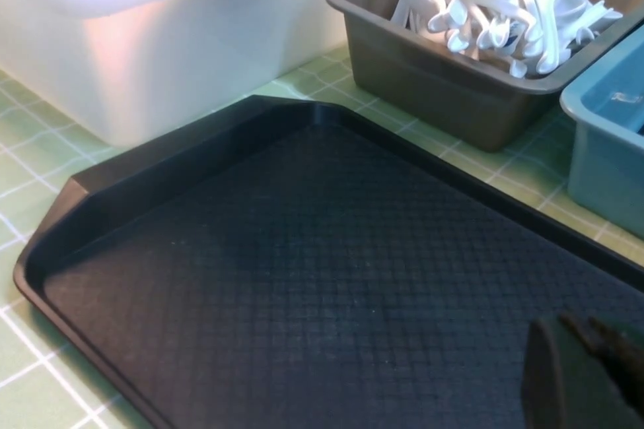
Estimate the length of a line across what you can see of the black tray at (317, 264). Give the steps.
True span ~ 40.7 cm
Opposite edges: (16, 262), (634, 262)
Span in pixels = 634 - 16 = 618 px
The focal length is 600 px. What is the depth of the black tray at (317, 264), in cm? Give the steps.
Distance = focal length * true span / span in pixels = 600 * 40.7 / 618 = 39.5 cm
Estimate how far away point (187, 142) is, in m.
0.450
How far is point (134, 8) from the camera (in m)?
0.407
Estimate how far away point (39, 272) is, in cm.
37.6
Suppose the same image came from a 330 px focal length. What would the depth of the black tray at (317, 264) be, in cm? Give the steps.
Distance = focal length * true span / span in pixels = 330 * 40.7 / 618 = 21.7 cm
